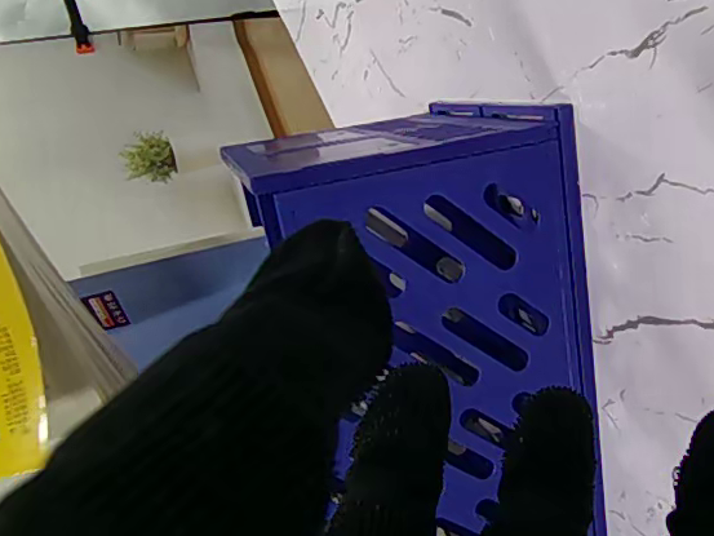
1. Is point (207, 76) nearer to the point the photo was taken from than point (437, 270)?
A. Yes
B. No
B
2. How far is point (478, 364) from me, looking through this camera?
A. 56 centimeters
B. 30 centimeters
B
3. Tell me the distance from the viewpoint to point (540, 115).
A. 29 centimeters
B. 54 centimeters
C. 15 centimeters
A
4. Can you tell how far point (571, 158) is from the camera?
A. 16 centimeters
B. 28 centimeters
B
